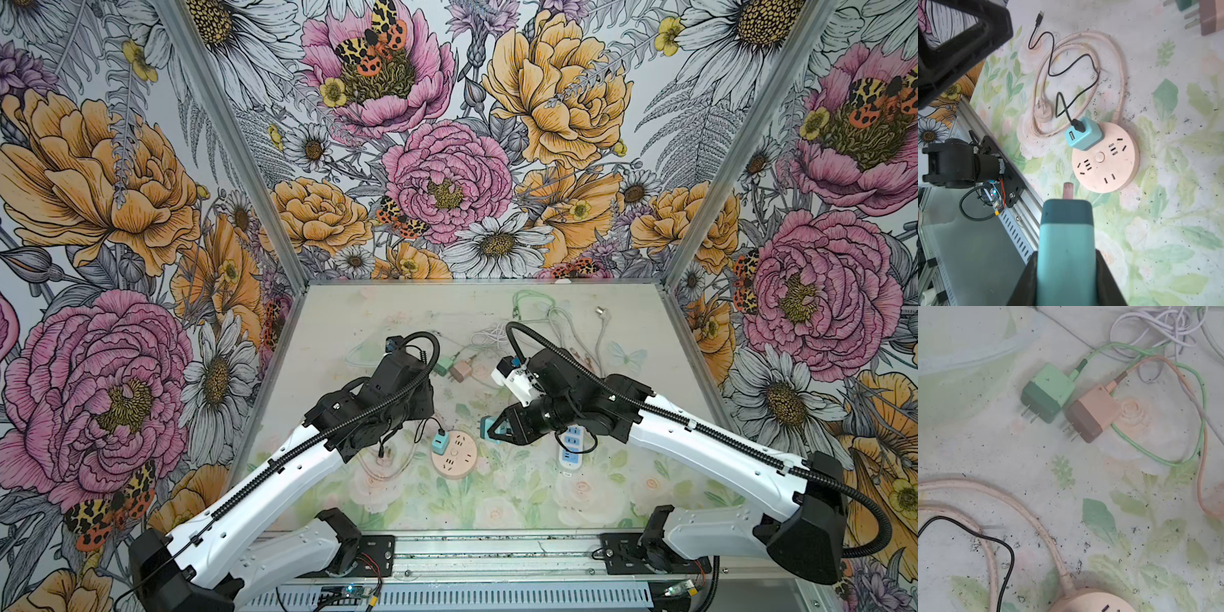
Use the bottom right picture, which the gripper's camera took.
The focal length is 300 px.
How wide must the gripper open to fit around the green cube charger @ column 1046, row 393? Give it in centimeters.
4.0 centimeters

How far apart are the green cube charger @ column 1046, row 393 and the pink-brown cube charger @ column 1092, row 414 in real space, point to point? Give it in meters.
0.051 meters

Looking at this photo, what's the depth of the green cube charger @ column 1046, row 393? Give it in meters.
0.299 meters

